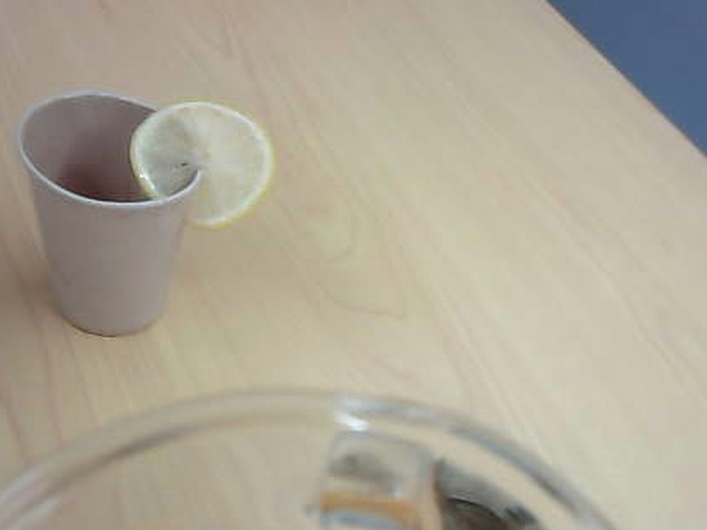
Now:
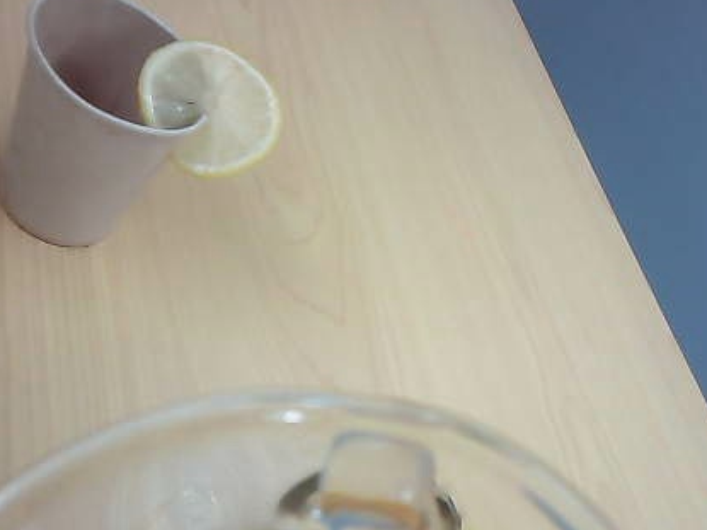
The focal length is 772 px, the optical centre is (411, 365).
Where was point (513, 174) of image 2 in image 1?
[538, 113]
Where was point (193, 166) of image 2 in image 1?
[207, 221]
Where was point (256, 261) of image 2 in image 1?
[305, 287]
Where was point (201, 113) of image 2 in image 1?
[196, 169]
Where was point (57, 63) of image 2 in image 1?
[58, 172]
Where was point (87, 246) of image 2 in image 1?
[148, 326]
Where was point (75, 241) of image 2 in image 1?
[136, 326]
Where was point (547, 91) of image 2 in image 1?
[550, 18]
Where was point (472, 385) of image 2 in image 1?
[555, 334]
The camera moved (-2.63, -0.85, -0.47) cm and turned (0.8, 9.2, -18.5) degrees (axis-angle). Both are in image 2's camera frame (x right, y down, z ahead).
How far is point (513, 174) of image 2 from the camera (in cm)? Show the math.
Same point in image 1: (538, 113)
Lens distortion: small
With the camera's turn undone = (538, 113) rotated by (-0.8, -9.2, 18.5) degrees = (484, 162)
Parallax in x = 484 - 513 = -29 px
Pixels from centre = 484 - 411 = 73 px
Depth = (focal length * move right - pixels from centre * move ahead) / parallax = (772 * (-2.63) - 73 * (-0.47)) / (-29) = (-2030.36 - (-34.31)) / (-29) = -1996.05 / (-29) = 68.8 cm
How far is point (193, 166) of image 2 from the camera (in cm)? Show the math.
Same point in image 1: (207, 221)
Lens distortion: small
With the camera's turn undone = (207, 221) rotated by (-0.8, -9.2, 18.5) degrees = (129, 144)
Parallax in x = 129 - 193 = -64 px
Pixels from centre = 129 - 411 = -282 px
Depth = (focal length * move right - pixels from centre * move ahead) / parallax = (772 * (-2.63) - (-282) * (-0.47)) / (-64) = (-2030.36 - 132.54) / (-64) = -2162.9 / (-64) = 33.8 cm
